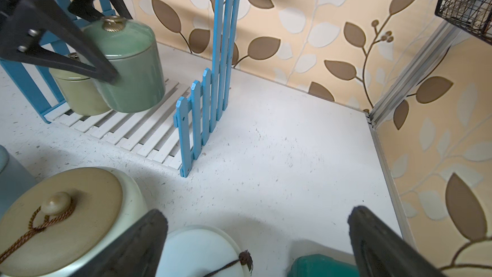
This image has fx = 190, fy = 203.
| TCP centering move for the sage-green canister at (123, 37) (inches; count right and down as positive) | -6, -3 |
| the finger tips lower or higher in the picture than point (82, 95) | lower |
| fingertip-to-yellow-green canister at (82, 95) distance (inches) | 16 |
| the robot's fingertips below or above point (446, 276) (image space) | above |
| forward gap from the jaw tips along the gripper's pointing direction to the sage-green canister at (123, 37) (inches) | 6 |
